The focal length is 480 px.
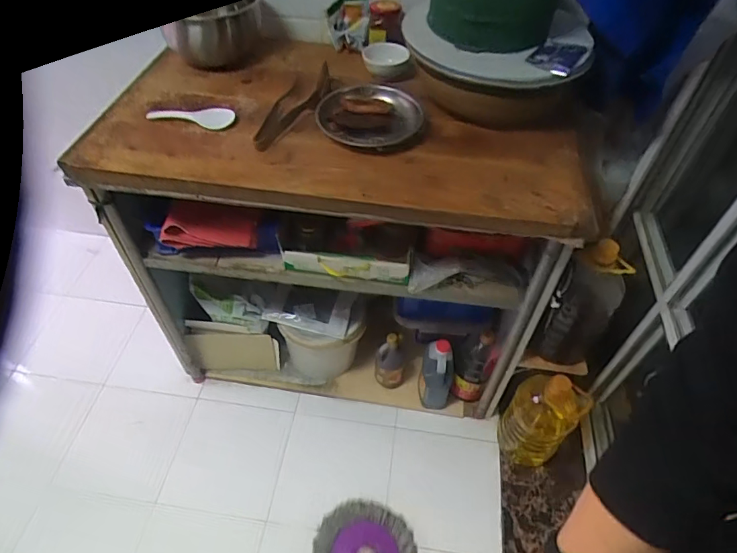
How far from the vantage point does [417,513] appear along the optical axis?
1233 millimetres

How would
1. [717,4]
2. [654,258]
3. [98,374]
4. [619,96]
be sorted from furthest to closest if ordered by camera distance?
[98,374], [654,258], [619,96], [717,4]

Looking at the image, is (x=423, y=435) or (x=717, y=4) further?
(x=423, y=435)

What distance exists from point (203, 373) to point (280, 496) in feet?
1.411

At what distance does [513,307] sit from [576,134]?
0.377 metres

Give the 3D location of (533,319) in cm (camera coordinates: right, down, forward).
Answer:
(35.6, 9.2, 104.7)

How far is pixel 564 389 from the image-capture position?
112.0cm

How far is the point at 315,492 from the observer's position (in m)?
1.256

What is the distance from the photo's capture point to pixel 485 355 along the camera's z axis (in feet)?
4.243

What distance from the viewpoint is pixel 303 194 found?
0.788 meters

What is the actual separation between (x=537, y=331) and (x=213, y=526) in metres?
0.923

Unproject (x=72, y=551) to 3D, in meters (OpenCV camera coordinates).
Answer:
(-0.706, 0.658, 1.157)

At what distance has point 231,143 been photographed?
33.54 inches

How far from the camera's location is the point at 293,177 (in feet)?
2.675

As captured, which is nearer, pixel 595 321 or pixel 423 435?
pixel 595 321

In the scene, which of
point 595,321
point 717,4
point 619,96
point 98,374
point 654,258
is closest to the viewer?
point 717,4

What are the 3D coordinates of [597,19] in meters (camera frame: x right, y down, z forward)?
(0.386, -0.434, 0.818)

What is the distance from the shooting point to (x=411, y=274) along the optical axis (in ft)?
3.339

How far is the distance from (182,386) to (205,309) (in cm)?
28.6

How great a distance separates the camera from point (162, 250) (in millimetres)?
1033

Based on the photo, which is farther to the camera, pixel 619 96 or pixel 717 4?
pixel 619 96

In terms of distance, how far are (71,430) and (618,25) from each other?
1631 mm

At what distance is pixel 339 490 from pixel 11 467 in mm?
888
